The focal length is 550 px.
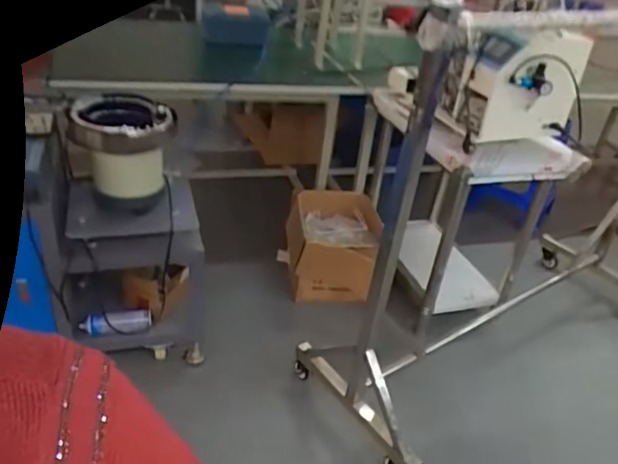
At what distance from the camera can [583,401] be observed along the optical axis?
2.041m

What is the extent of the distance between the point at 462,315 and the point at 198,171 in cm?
139.4

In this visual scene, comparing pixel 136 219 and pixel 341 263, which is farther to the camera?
pixel 341 263

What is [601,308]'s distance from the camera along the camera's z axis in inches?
99.13

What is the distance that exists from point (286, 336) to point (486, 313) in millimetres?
770

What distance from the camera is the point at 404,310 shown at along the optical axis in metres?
2.284

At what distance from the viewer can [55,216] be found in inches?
61.18

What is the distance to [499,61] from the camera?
175.2 centimetres

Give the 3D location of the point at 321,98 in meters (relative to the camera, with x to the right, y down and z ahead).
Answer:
(0.050, -0.517, 2.137)

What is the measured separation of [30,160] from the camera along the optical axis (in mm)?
1406

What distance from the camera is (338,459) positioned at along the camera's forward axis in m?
1.617

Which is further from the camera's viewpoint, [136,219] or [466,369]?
[466,369]

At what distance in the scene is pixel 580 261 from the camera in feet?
8.018

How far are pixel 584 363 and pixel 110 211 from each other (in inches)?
72.06

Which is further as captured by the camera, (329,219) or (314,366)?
(329,219)

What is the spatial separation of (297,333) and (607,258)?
1.557 m

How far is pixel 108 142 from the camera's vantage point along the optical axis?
150.0 centimetres

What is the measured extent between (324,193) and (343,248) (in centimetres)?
42.0

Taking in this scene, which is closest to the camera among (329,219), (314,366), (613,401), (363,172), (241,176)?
(314,366)

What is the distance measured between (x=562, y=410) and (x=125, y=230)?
1679 millimetres

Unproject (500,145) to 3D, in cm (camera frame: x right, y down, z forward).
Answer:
(62.8, -28.5, 180.0)

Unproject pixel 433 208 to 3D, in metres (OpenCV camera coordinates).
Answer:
(0.605, -0.116, 2.678)

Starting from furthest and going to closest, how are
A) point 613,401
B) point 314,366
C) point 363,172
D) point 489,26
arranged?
point 363,172 > point 613,401 > point 314,366 > point 489,26
